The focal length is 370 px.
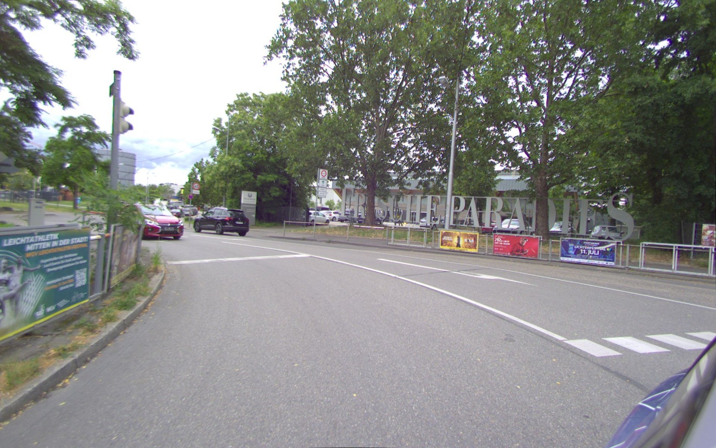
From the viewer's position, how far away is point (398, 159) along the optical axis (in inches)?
988

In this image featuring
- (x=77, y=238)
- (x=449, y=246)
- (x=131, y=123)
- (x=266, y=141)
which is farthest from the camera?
(x=266, y=141)

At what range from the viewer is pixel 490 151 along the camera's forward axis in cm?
1903

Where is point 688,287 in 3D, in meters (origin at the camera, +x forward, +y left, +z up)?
(9.06, -8.22, -1.58)

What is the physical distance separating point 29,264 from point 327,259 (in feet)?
25.6

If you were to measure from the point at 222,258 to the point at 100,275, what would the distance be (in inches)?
224

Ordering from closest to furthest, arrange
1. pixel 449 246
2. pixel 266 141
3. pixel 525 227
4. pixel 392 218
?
pixel 449 246, pixel 525 227, pixel 392 218, pixel 266 141

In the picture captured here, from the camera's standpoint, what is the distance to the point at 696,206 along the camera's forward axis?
51.6ft

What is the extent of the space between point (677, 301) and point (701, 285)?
4297 millimetres

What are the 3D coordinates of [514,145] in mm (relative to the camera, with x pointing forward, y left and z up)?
(20774, -9040, 4020)

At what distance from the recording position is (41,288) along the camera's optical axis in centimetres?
363

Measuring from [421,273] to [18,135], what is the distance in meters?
42.1

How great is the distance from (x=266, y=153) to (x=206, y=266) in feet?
96.7

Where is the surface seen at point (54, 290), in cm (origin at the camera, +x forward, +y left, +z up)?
(383, 309, -70)

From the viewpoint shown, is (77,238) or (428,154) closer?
(77,238)

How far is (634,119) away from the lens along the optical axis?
1443 centimetres

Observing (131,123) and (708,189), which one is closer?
(131,123)

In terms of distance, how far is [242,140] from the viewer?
111 ft

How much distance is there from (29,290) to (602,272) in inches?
531

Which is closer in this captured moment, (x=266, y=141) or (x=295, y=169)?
(x=295, y=169)

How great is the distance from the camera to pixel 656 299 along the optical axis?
7200 mm

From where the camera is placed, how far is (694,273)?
1263 centimetres

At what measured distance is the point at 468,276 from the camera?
880 centimetres
